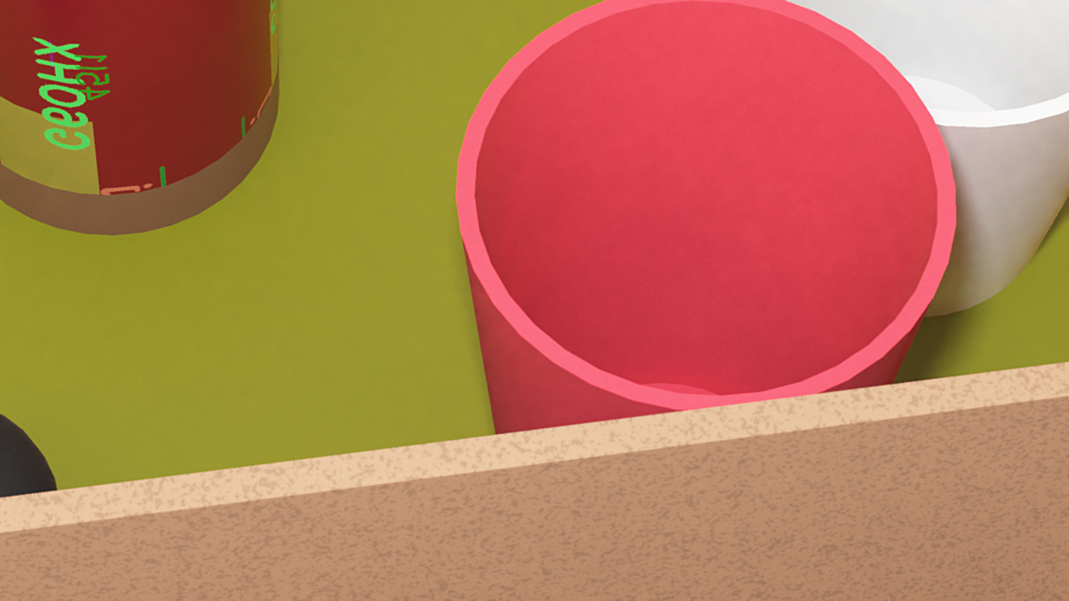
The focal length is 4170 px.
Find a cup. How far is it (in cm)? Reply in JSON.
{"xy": [697, 213], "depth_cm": 74.7}
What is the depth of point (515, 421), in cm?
70.5
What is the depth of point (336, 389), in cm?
79.1
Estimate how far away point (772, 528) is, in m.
0.62
